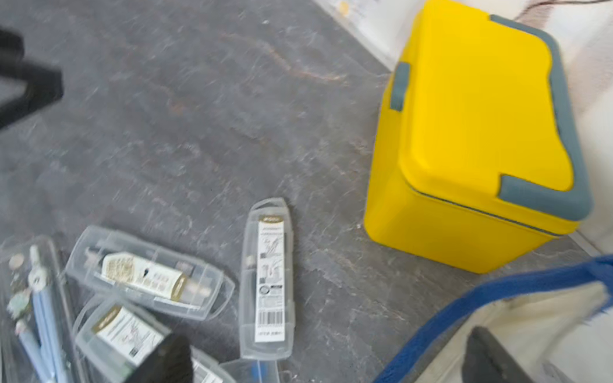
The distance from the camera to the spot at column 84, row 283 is 363 mm.
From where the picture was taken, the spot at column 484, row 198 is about 307 mm away.
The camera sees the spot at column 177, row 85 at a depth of 485 mm.
